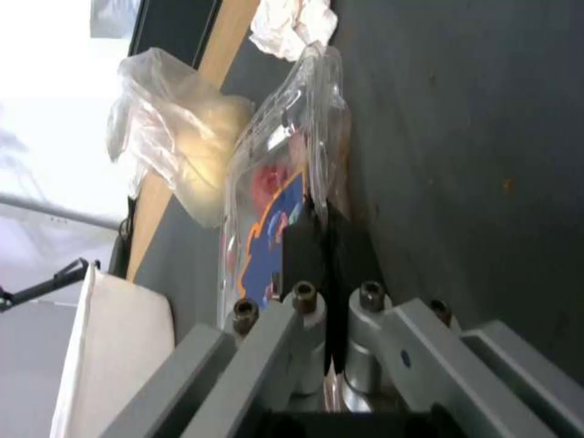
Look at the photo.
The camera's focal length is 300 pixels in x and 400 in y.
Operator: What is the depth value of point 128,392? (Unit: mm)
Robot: Roughly 274 mm.
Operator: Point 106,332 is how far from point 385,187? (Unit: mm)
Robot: I'd say 274 mm.
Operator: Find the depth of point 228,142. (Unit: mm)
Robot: The depth is 236 mm.
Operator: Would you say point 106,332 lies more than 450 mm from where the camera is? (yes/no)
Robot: No.
